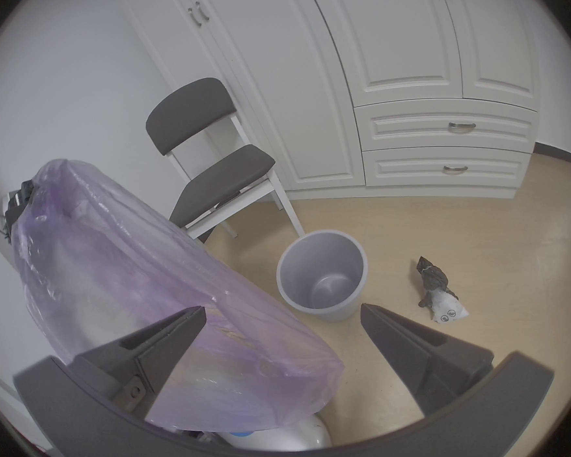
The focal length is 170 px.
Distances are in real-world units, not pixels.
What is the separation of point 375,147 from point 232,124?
25.54 inches

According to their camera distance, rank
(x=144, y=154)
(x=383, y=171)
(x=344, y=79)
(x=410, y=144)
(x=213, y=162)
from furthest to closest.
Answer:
(x=213, y=162) → (x=144, y=154) → (x=383, y=171) → (x=410, y=144) → (x=344, y=79)

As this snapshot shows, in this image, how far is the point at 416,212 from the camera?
0.636 meters

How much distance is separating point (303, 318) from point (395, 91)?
840 mm

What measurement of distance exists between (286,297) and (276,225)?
581mm

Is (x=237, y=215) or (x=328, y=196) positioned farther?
(x=237, y=215)

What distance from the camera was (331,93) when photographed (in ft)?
1.596

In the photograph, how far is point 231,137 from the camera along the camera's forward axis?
2.546 ft

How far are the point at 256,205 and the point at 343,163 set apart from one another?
2.158ft

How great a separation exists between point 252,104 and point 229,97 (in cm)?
10.6

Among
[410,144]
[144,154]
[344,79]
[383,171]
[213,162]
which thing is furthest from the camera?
[213,162]

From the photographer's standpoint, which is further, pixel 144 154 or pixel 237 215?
pixel 237 215

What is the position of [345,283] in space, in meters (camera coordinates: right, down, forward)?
(0.216, 0.196, 0.576)

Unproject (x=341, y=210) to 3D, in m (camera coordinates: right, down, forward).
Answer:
(0.284, -0.088, 0.825)

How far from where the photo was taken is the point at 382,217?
69.5 centimetres

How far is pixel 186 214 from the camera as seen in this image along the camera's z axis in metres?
0.436

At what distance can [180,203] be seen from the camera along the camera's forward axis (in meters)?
0.527

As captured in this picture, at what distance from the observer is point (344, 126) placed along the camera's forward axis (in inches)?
22.44

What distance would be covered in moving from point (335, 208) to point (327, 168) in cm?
21.3

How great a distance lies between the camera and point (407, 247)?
56.1cm

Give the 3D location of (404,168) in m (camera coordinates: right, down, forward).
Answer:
(0.499, -0.248, 0.597)

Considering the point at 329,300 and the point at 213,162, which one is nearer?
the point at 329,300

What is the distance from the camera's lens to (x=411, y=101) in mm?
394
